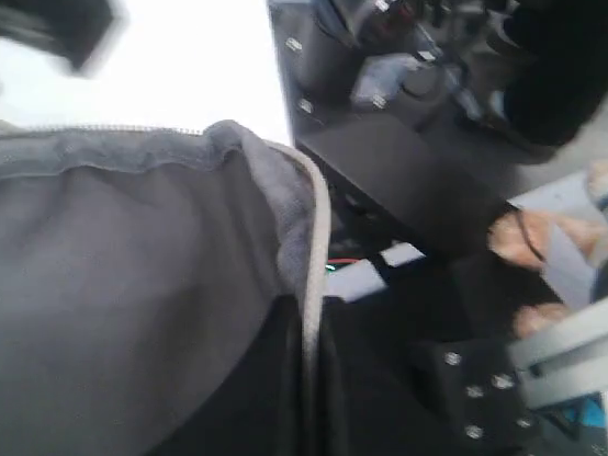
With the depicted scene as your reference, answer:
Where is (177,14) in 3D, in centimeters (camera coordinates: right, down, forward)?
(-12.4, -20.8, 51.6)

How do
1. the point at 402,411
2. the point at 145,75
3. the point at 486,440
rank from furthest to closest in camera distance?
the point at 145,75, the point at 486,440, the point at 402,411

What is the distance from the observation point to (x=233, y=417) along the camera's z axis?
0.243 feet

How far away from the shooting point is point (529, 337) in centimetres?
33.9

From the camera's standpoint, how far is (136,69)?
0.482 metres

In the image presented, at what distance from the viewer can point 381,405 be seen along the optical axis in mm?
78

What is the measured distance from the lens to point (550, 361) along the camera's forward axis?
325 millimetres

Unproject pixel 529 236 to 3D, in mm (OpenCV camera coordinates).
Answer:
(203, 7, 493)

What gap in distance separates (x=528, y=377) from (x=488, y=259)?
0.632 feet

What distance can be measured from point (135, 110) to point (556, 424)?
0.409 meters

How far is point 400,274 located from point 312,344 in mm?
504

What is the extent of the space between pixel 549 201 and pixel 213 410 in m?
0.576

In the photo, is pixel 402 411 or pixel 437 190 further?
pixel 437 190

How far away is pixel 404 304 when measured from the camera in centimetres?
57.3

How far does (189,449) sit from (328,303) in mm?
51

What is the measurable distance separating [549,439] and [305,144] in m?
0.287

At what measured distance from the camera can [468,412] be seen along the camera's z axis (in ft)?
1.270

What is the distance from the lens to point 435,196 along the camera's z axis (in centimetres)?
50.3

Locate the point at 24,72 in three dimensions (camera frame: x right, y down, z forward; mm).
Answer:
(-245, -136, 468)

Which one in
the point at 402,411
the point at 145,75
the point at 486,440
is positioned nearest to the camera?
the point at 402,411

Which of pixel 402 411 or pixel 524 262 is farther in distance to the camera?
pixel 524 262

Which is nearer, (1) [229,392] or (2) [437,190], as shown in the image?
(1) [229,392]

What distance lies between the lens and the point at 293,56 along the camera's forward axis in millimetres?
436
